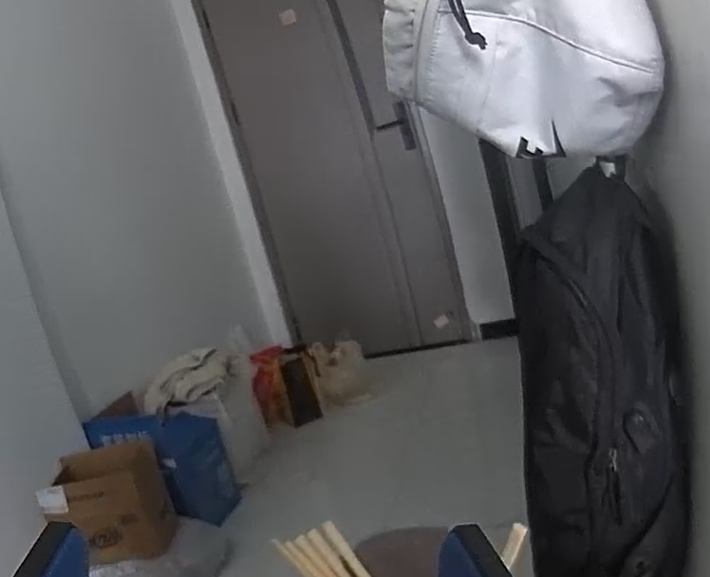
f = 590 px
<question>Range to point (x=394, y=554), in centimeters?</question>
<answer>~30.9 cm</answer>
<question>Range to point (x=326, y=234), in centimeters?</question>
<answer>~264.6 cm</answer>
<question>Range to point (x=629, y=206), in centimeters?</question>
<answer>~47.9 cm</answer>
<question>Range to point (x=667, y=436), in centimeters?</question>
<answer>~46.0 cm</answer>
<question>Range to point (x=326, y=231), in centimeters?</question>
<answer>~264.4 cm</answer>
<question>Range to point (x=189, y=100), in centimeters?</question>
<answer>~242.5 cm</answer>
